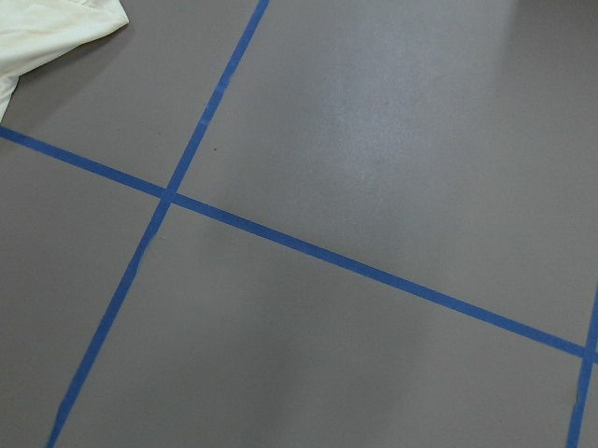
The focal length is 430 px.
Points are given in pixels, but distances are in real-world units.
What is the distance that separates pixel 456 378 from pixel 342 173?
20.6 centimetres

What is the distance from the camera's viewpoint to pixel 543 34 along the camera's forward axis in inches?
18.04

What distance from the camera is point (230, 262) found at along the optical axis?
37.9 centimetres

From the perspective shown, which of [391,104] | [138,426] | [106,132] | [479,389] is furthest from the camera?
[391,104]

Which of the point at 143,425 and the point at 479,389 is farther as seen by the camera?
the point at 479,389

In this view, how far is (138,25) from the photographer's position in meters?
0.43

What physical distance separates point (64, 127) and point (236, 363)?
0.873 ft

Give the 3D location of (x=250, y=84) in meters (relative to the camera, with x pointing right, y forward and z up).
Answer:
(-0.048, 0.421, 0.135)

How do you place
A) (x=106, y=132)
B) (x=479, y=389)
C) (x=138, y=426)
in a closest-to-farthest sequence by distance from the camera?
(x=138, y=426), (x=479, y=389), (x=106, y=132)

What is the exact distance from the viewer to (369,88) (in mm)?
429

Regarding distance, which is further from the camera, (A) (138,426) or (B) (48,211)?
(B) (48,211)

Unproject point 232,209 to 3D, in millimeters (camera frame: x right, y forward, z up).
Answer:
(-61, 390, 12)

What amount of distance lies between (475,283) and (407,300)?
0.211 ft

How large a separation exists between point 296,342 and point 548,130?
1.064 ft

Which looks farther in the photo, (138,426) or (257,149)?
(257,149)

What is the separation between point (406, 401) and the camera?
0.36 meters

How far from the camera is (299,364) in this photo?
0.36 meters

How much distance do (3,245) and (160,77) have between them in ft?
0.67

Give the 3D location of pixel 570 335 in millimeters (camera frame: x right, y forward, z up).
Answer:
(241, 384, -101)

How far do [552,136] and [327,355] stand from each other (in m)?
0.31

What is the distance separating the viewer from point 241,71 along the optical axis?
0.42 metres

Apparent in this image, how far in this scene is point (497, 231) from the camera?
0.40 meters

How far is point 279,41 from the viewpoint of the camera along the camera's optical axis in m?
0.43
